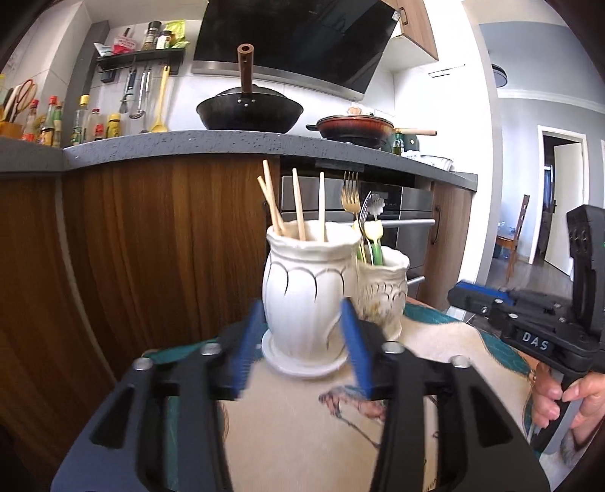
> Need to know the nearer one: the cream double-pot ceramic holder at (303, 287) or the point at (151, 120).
Pretty sure it's the cream double-pot ceramic holder at (303, 287).
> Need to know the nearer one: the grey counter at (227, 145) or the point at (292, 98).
Pretty sure it's the grey counter at (227, 145).
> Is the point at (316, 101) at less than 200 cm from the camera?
Yes.
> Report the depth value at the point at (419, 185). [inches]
The point at (419, 185) sits about 30.8 in away.
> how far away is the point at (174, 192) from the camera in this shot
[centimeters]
It's about 37.5 cm away.
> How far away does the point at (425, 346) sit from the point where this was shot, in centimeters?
The camera is 26.1 cm from the point at (425, 346).
